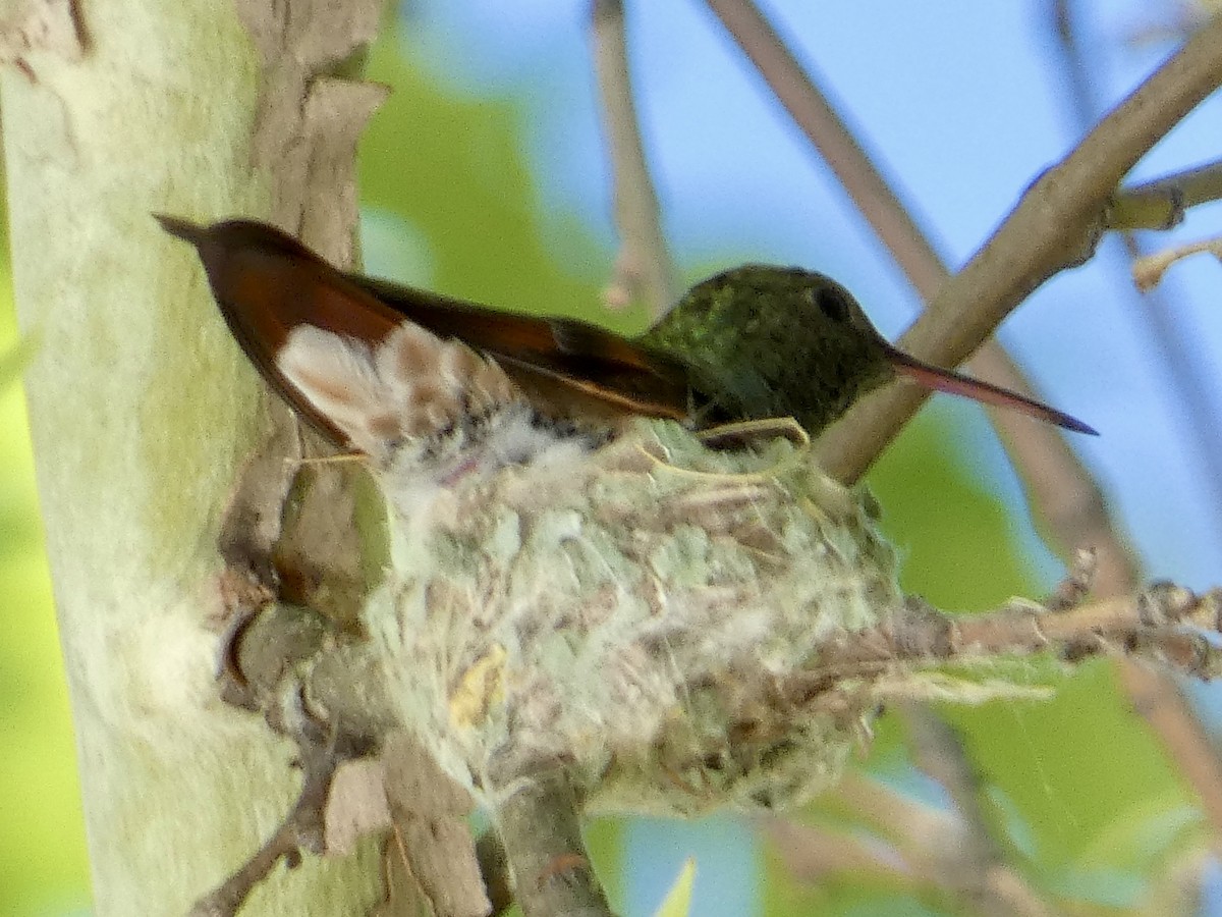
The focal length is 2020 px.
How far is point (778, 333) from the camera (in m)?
0.211
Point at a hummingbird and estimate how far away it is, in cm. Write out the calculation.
Position in the image: (544, 362)
Edge pixels: (228, 325), (1087, 428)
Size in the image = √((1087 - 228)² + (428 - 325)²) = 865 px
Physical size ≈ 7.8 cm
Distance = focal length · physical size / size in the image = 2020 · 7.8 / 865 = 18.2 cm
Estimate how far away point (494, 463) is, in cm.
18.1
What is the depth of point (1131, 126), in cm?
16.5
